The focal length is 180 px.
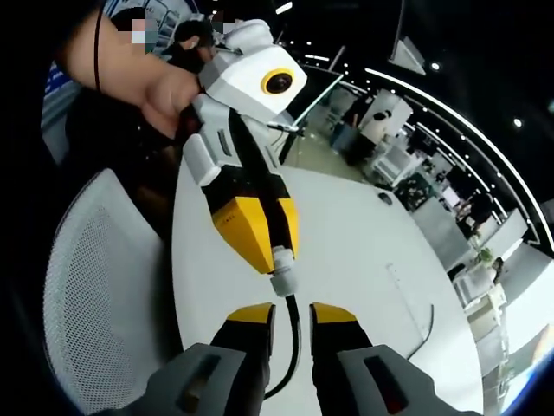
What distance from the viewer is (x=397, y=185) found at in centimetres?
249.3

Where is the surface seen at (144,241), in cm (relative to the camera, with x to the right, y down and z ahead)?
(-25.7, 4.7, 25.7)

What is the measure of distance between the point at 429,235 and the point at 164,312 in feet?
4.112

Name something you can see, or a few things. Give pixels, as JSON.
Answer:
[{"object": "thin black cable", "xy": [294, 340]}, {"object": "small pale plastic cable gland", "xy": [283, 273]}]

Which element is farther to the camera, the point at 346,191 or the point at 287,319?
the point at 346,191

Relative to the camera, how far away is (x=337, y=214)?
58.1cm

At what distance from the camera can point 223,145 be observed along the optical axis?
10.8cm

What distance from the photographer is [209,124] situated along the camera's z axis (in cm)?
10.4

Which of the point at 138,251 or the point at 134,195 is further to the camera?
the point at 134,195

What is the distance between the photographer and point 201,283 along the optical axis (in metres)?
0.266

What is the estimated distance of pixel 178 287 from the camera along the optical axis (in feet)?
0.797

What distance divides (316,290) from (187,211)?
1.037ft

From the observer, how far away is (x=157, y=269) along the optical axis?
26.6 centimetres

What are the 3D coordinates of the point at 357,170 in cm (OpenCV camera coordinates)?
(145.3, -91.9, 345.8)

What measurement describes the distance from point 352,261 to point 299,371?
31.6 cm

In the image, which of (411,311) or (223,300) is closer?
(223,300)

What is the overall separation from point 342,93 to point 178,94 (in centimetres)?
560.9

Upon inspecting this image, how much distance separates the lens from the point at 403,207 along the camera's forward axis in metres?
1.002
